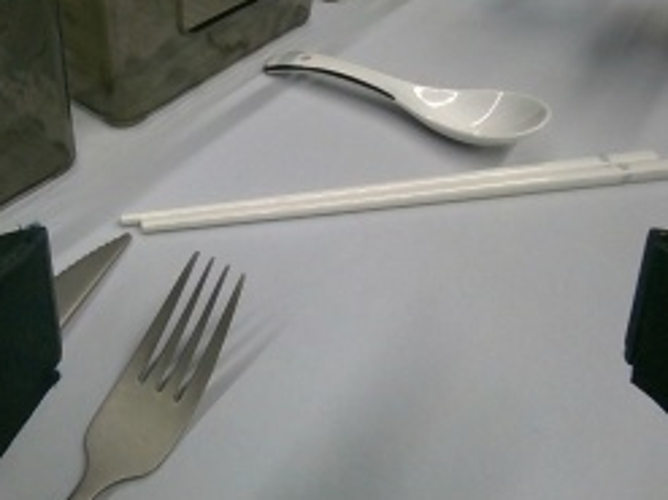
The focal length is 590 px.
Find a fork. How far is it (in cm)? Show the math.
Pixel: (144, 417)
Edge pixels: (115, 386), (185, 428)
Size in the image = √((185 − 115)² + (428 − 386)²) = 82 px
True size ≈ 2.3 cm
Distance = focal length × true size / size in the image = 590 × 2.3 / 82 = 16.5 cm
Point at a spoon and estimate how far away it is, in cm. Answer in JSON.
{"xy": [485, 117], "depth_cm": 27.6}
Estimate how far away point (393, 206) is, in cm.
23.7
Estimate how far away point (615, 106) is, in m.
0.314
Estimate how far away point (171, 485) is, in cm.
15.1
